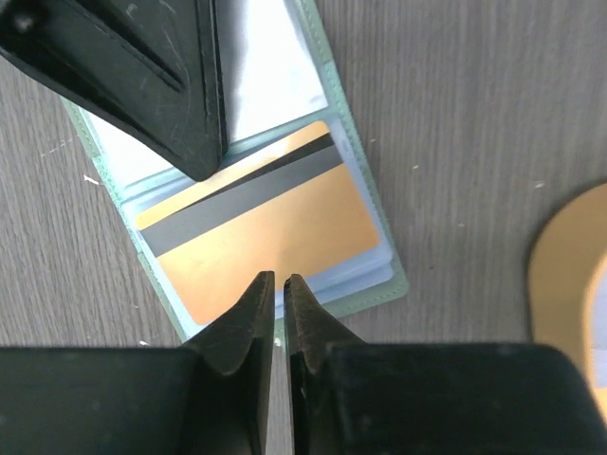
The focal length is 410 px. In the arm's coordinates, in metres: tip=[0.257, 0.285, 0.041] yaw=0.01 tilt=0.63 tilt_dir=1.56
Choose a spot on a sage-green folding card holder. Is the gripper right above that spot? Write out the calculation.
Sage-green folding card holder: at (283, 90)
Where the gripper would land: (277, 265)
Error right in the picture: about 0.003 m
Error up in the picture: about 0.068 m
Picture right, in the arm's axes = (cos(yaw), sin(yaw)) = (cos(0.01), sin(0.01)) = (1.000, 0.010)
Picture up, in the arm's axes = (-sin(yaw), cos(yaw)) = (-0.010, 1.000)
Move = error right * picture right + error up * picture up = 0.003 * (1.000, 0.010) + 0.068 * (-0.010, 1.000) = (0.002, 0.068) m
Target = tip + move = (0.257, 0.285) + (0.002, 0.068) = (0.259, 0.353) m
Distance to move = sqrt(0.002^2 + 0.068^2) = 0.068 m
Lined up (within 0.02 m)? 0.068 >= 0.02, so no
